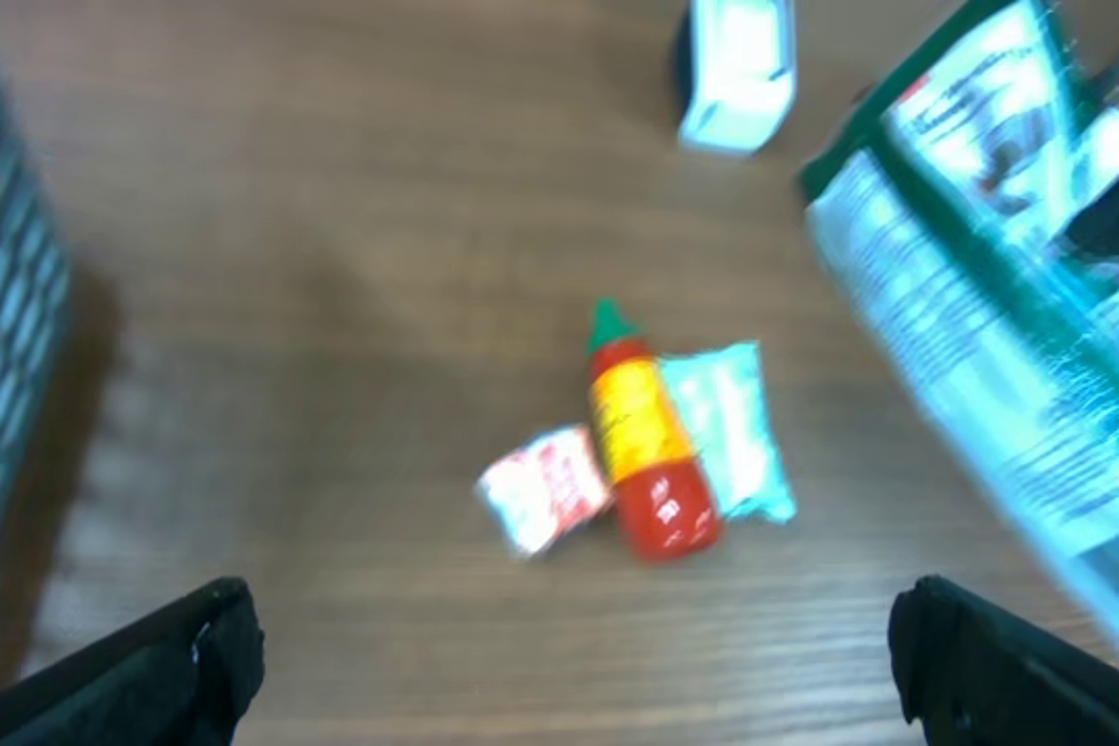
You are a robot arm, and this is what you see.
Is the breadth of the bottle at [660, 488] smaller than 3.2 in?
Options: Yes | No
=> Yes
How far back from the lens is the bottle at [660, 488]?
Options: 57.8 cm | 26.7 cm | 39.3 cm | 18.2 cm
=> 39.3 cm
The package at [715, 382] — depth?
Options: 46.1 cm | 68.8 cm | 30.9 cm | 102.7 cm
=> 46.1 cm
